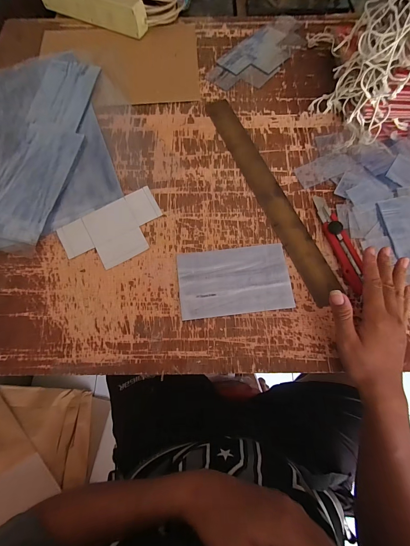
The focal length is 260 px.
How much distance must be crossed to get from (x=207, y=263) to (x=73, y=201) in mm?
260

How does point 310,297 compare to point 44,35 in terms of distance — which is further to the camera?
point 44,35

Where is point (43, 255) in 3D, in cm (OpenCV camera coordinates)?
(-26.6, -2.9, 42.2)

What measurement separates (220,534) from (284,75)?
0.74 m

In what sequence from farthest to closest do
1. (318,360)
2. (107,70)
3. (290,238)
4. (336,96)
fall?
(107,70), (336,96), (290,238), (318,360)

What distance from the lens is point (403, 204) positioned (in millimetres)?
425

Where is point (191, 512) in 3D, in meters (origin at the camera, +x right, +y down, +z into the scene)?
(-0.013, 0.240, 0.255)

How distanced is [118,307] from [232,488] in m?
0.27

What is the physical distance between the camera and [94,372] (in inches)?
14.52

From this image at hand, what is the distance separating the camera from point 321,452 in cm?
50.8

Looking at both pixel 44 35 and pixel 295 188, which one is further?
pixel 44 35

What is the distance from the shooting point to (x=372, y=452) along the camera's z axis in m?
0.31

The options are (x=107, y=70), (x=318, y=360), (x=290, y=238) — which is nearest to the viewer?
(x=318, y=360)

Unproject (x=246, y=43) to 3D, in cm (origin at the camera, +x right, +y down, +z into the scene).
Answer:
(9.3, -51.2, 57.5)

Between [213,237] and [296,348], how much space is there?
21.5 centimetres

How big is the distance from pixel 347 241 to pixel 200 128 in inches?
13.39

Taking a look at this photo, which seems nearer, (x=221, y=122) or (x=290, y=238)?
(x=290, y=238)

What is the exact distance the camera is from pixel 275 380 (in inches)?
39.72

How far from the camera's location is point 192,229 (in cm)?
43.3

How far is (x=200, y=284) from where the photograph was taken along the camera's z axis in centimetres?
40.1

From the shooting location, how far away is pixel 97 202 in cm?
44.4

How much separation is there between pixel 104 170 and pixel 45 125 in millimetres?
153

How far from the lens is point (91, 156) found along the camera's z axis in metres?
0.47
